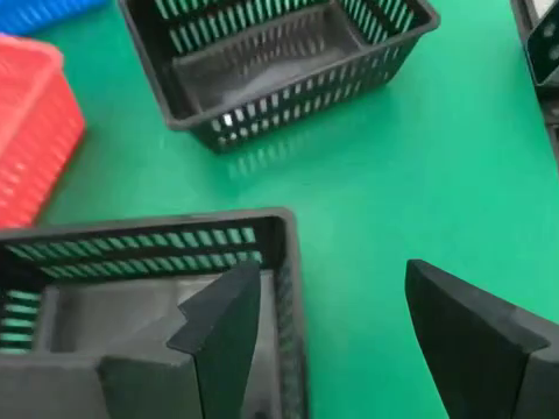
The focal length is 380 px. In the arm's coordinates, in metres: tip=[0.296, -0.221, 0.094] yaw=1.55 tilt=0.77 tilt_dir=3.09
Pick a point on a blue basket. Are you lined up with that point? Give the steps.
Blue basket: pixel (8, 16)
Going straight down, the gripper lands at: (310, 325)
Offset right in the picture ≈ -0.210 m
Offset up in the picture ≈ 0.209 m
Picture right, in the arm's axes = (cos(yaw), sin(yaw)) = (cos(1.55), sin(1.55)) = (0.021, 1.000)
Picture up, in the arm's axes = (-sin(yaw), cos(yaw)) = (-1.000, 0.021)
Move = offset right × picture right + offset up × picture up = -0.210 × (0.021, 1.000) + 0.209 × (-1.000, 0.021) = (-0.213, -0.206) m
Target = tip + move = (0.296, -0.221) + (-0.213, -0.206) = (0.083, -0.427) m
Length of the move = √((-0.213)² + (-0.206)²) = 0.296 m
Lined up (within 0.02 m)? 0.296 ≥ 0.02, so no
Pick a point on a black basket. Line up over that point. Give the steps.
Black basket: pixel (254, 62)
Going straight down, the gripper lands at: (310, 325)
Offset right in the picture ≈ -0.036 m
Offset up in the picture ≈ 0.177 m
Picture right, in the arm's axes = (cos(yaw), sin(yaw)) = (cos(1.55), sin(1.55)) = (0.021, 1.000)
Picture up, in the arm's axes = (-sin(yaw), cos(yaw)) = (-1.000, 0.021)
Move = offset right × picture right + offset up × picture up = -0.036 × (0.021, 1.000) + 0.177 × (-1.000, 0.021) = (-0.178, -0.032) m
Target = tip + move = (0.296, -0.221) + (-0.178, -0.032) = (0.118, -0.253) m
Length of the move = √((-0.178)² + (-0.032)²) = 0.181 m
Lined up before the move (within 0.02 m)? 0.181 ≥ 0.02, so no
